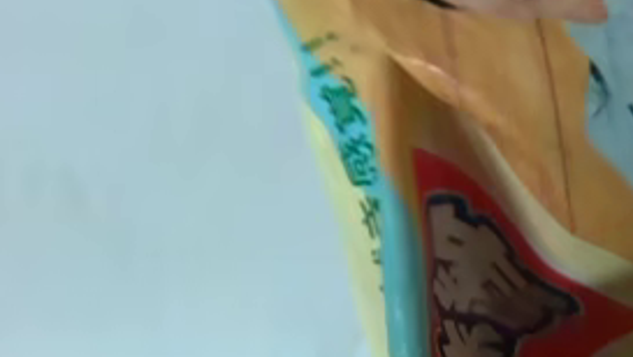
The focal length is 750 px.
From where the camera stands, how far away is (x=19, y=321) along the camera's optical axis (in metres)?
0.381

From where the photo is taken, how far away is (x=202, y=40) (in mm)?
288

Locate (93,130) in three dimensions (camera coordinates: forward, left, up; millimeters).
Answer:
(312, 86, 19)

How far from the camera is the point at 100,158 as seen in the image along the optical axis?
32.0 cm

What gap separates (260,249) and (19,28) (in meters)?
0.140

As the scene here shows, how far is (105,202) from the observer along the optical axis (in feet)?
1.103

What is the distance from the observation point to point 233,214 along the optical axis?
0.345m

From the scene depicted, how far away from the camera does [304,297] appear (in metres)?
0.386

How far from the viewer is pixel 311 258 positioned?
1.203ft

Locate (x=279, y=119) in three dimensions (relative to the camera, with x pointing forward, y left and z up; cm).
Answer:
(31.4, 1.4, 2.4)

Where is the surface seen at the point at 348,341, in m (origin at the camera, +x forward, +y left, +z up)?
(0.412, -0.019, -0.090)

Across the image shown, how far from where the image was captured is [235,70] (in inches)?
11.73

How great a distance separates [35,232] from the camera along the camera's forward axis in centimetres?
34.5
